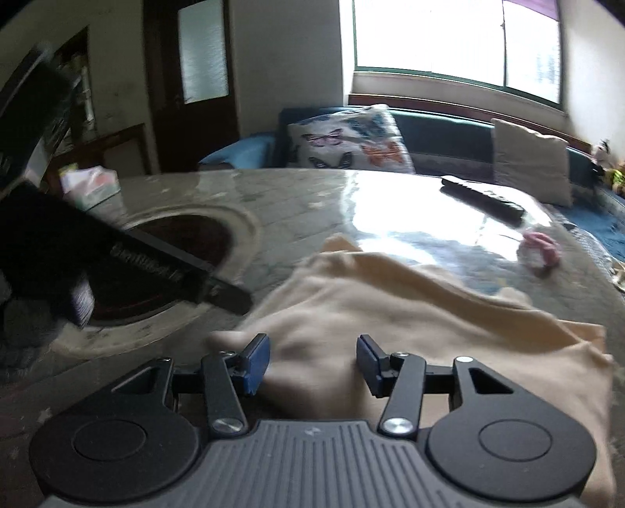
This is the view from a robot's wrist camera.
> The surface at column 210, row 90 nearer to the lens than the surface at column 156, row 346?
no
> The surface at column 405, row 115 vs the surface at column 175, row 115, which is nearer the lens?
surface at column 405, row 115
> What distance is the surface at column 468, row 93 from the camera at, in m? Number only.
1.9
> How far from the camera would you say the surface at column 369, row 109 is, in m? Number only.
1.5
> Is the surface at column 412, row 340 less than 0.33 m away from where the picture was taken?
yes
